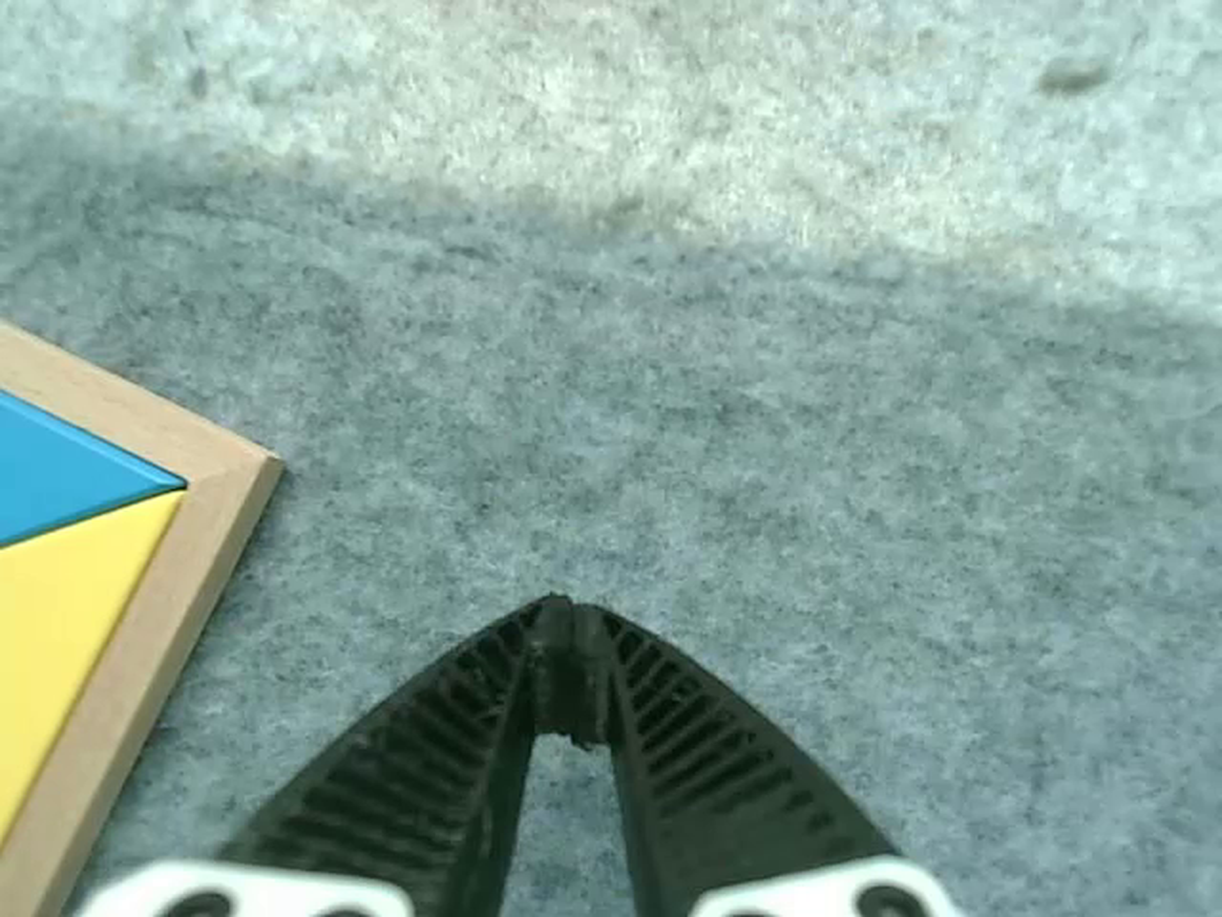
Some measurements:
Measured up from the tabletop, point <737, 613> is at 0.0 centimeters.
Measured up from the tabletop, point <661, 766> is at 5.7 centimeters.
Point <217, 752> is 0.0 centimeters above the tabletop.
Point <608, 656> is 3.7 centimeters above the tabletop.
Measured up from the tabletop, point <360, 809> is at 6.6 centimeters.
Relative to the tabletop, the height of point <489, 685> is 4.3 centimeters.
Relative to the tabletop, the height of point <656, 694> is 4.4 centimeters.
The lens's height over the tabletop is 15.3 centimeters.
